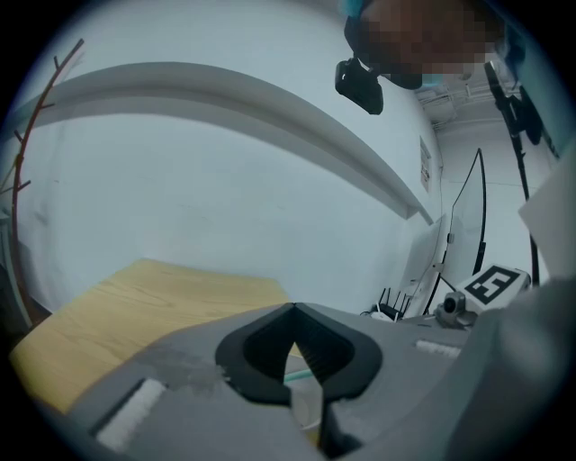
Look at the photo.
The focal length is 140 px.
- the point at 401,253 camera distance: 107.7 centimeters
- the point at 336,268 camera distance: 77.8 centimeters
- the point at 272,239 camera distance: 59.5 centimeters
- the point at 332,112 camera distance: 44.9 centimeters
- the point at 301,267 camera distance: 67.8 centimeters
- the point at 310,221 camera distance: 65.9 centimeters
